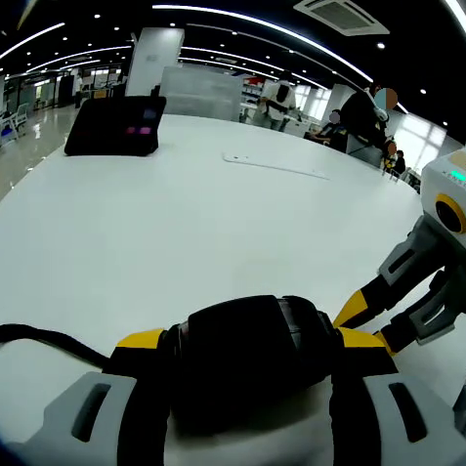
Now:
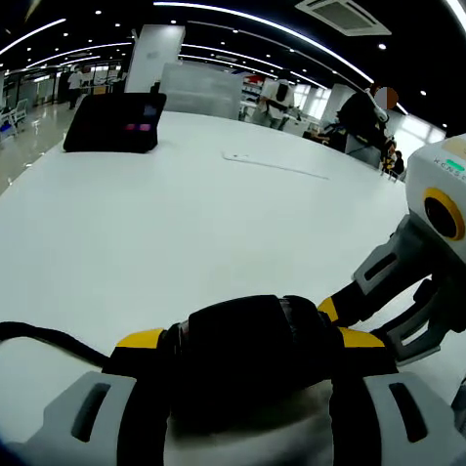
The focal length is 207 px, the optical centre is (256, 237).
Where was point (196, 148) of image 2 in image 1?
[197, 150]
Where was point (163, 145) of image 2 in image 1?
[164, 147]
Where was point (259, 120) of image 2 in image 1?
[260, 122]
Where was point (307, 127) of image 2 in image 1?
[308, 128]
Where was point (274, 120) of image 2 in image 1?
[274, 121]
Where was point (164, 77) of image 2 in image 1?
[164, 80]
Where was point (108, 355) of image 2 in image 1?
[109, 355]
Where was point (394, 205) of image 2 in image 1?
[394, 205]
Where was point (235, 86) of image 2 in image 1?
[235, 88]
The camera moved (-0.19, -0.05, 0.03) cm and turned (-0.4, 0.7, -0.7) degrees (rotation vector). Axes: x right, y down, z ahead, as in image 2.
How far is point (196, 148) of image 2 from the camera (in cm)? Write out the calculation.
Match in image 1: (197, 150)
Lens distortion: too large to triangulate
Depth ≈ 44.7 cm
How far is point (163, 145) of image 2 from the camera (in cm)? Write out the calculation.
Match in image 1: (164, 147)
Lens distortion: too large to triangulate
Depth ≈ 41.3 cm
